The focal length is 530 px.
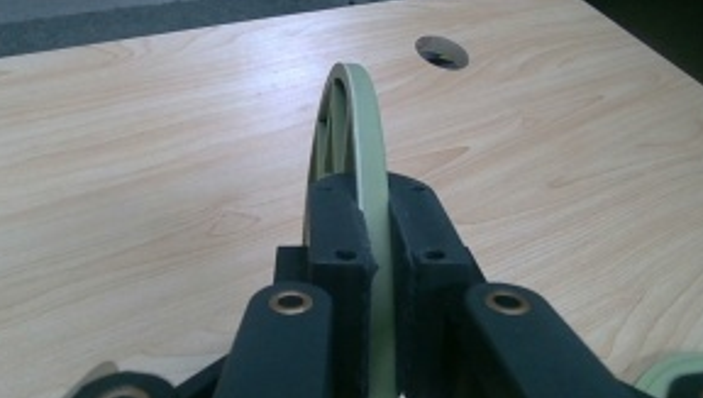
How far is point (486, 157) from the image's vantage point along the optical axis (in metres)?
0.39

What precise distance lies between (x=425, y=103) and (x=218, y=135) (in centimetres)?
16.7

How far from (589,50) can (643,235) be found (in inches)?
9.31

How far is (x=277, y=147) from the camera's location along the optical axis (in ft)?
1.14

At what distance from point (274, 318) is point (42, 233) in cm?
24.8

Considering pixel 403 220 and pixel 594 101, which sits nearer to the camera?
pixel 403 220

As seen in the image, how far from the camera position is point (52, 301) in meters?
0.24

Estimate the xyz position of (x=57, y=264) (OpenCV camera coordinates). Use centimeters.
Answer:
(-14.9, 3.3, 25.7)

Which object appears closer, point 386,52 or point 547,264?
point 547,264

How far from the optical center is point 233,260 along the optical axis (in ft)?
0.94

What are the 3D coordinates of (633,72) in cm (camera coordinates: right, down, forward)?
(27.2, -12.4, 53.2)

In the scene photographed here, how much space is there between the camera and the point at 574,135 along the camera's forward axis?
0.44 m

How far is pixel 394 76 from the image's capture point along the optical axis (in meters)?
0.43

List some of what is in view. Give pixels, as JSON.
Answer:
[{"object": "plate", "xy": [355, 120]}]

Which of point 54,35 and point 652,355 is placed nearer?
point 652,355

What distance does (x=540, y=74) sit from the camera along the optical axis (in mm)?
487

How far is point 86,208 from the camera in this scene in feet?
0.93
